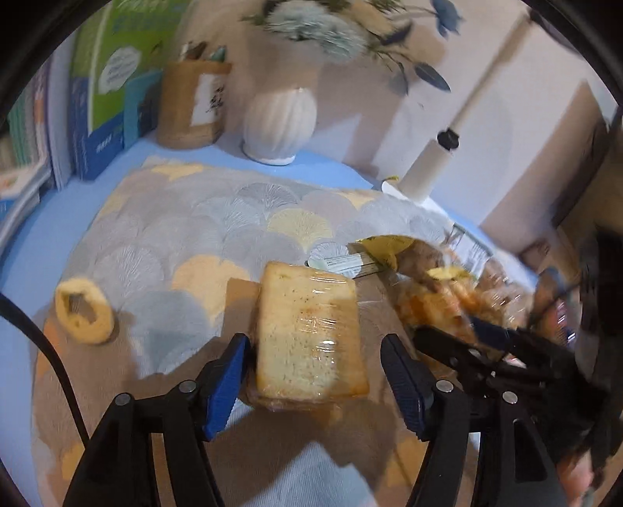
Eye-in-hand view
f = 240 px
Input: So is the patterned cloth at (218,222) further from the camera than 9 centimetres, would you say?
Output: Yes.
Input: i need the depth for the spot at (444,342)
Reply in plain English.
Output: Close to 13.1 centimetres.
Input: How distant is the patterned cloth at (218,222) from the spot at (444,342)? Reply in plain English.
Output: My estimate is 18.4 centimetres.
Input: Range to the spot at (366,181)? Reply in plain English.
Output: Roughly 35.6 centimetres.
Input: From the viewpoint of this shot, is the spot at (206,293) under 20 centimetres away?
Output: Yes.
Input: Say how far the spot at (366,181) is from the spot at (421,230). Reply in plain English.
Output: Approximately 13.6 centimetres.
